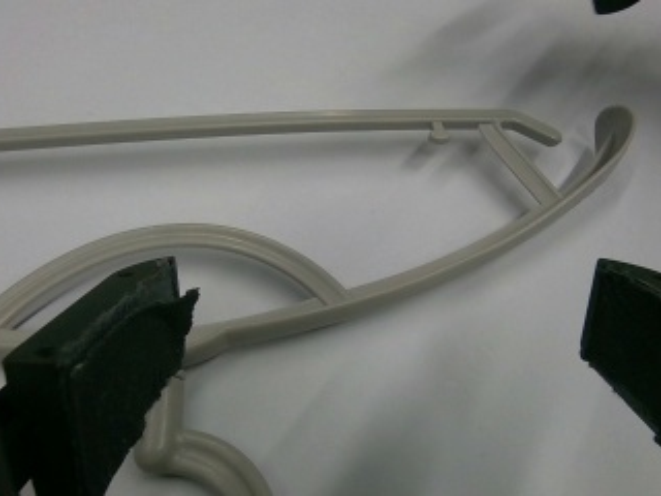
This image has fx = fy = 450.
The distance from the camera to the point at <453, 102> is 25.7 centimeters.
In this photo, of the point at <170, 399> and the point at <395, 156>, the one closer to the camera is the point at <170, 399>.
Relative to the camera, the point at <269, 60> sits at a depth of 27.2 centimeters.
Of the point at <160, 468> and the point at <56, 259>, the one nearer the lens is the point at <160, 468>.
The camera sees the point at <374, 58> at a depth of 28.0 centimeters.
